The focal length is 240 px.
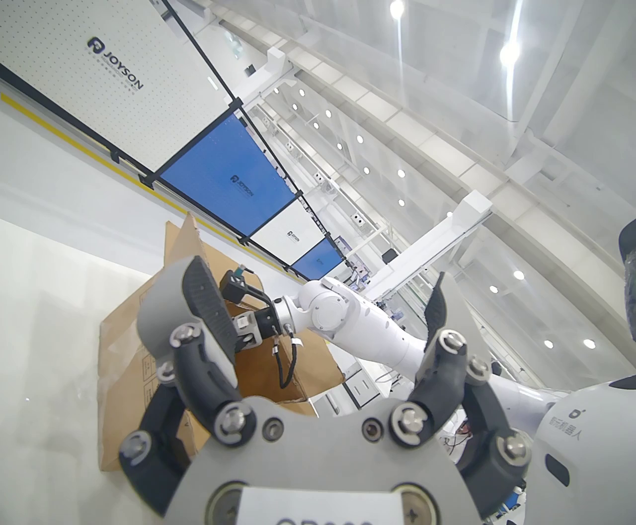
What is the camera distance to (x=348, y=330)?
470mm

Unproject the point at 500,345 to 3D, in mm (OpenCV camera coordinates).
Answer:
(5455, 2594, 7164)

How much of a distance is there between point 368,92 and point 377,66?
763mm

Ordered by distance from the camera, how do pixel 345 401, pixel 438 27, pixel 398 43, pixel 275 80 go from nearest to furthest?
pixel 345 401 → pixel 438 27 → pixel 398 43 → pixel 275 80

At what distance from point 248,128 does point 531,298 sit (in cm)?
736.0

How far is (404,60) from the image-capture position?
199.27 inches

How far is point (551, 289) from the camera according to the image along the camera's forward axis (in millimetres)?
5259

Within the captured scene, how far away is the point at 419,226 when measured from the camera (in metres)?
7.61

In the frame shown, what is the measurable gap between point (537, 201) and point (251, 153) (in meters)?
5.56

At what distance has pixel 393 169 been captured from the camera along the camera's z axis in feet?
23.82

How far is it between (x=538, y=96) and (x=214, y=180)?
4971 mm

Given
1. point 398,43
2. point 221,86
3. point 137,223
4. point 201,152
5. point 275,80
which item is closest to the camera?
point 137,223

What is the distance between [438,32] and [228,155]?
15.324 feet

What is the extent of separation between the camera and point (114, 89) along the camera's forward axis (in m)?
1.59

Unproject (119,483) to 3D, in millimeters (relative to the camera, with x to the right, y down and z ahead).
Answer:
(-267, 286, 274)

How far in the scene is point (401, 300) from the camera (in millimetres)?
7508

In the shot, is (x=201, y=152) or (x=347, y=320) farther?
(x=201, y=152)

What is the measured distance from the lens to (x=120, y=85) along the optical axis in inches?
62.92

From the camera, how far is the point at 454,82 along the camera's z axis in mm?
4515

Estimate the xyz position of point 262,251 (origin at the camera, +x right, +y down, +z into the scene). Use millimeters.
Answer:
(-1085, -193, 4126)

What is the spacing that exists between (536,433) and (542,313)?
24.795ft

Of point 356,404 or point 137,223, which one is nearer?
point 137,223

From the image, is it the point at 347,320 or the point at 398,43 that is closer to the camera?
the point at 347,320
